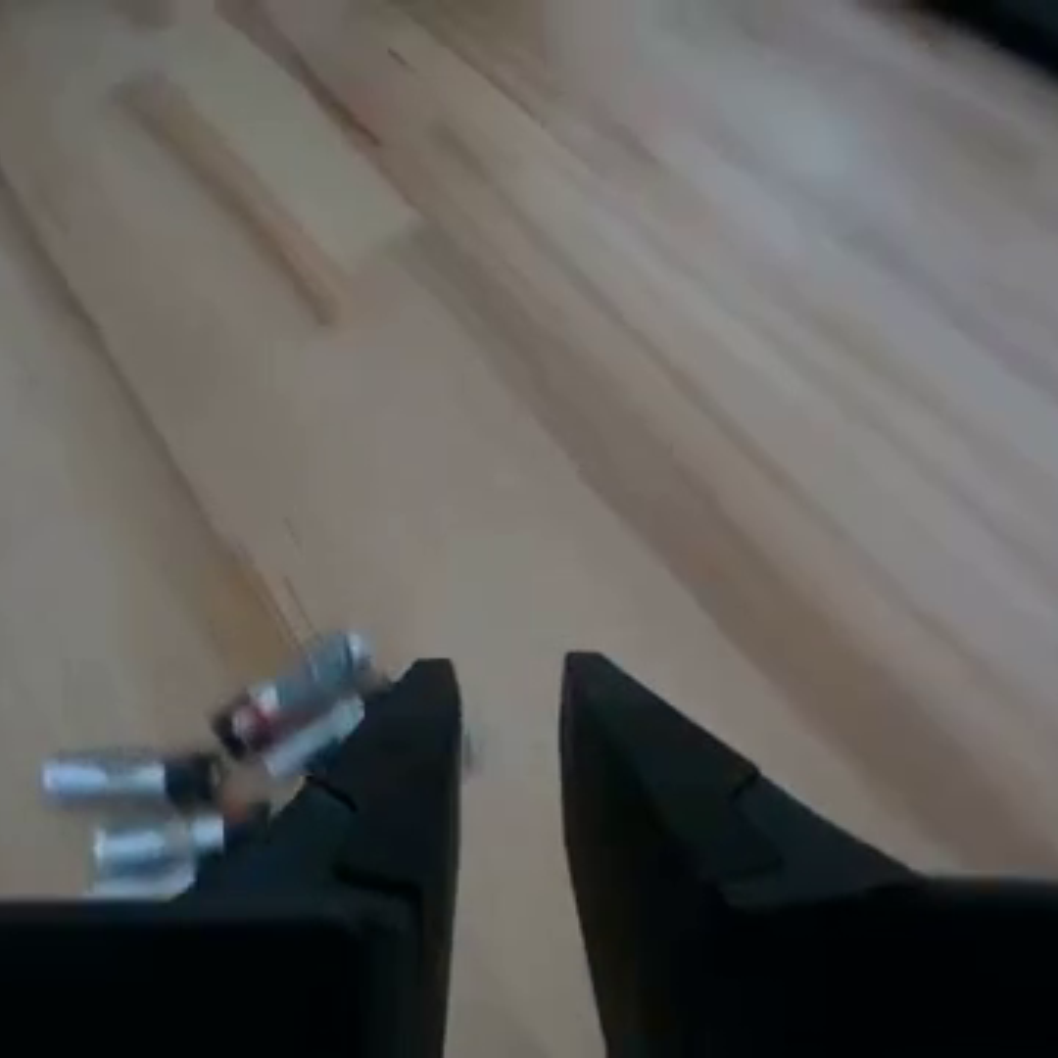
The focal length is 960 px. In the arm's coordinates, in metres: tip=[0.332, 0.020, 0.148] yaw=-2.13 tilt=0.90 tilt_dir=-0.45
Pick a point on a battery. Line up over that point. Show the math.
Battery: pixel (280, 703)
Going straight down, the gripper lands at: (524, 918)
Gap right in the picture ≈ -0.067 m
Gap up in the picture ≈ 0.060 m
Picture right, in the arm's axes = (cos(yaw), sin(yaw)) = (cos(-2.13), sin(-2.13)) = (-0.531, -0.848)
Picture up, in the arm's axes = (-sin(yaw), cos(yaw)) = (0.848, -0.531)
Move = gap right · picture right + gap up · picture up = -0.067 · (-0.531, -0.848) + 0.060 · (0.848, -0.531) = (0.086, 0.025) m
Goal = tip + move = (0.332, 0.020) + (0.086, 0.025) = (0.418, 0.045) m
Distance to move = √(0.086² + 0.025²) = 0.090 m
Lined up before the move (within 0.02 m)? 0.090 ≥ 0.02, so no
